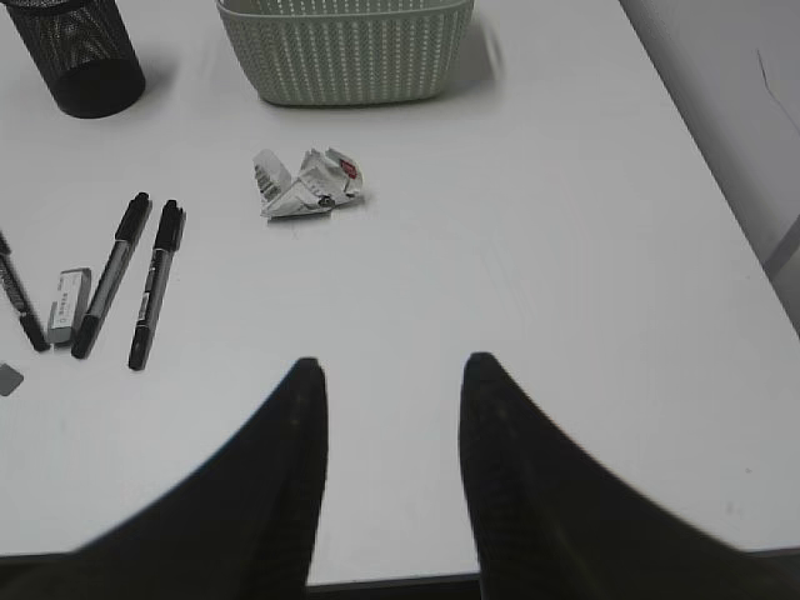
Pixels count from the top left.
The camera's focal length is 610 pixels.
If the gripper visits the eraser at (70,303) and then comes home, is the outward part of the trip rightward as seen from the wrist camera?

No

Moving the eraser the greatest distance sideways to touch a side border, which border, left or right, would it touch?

Right

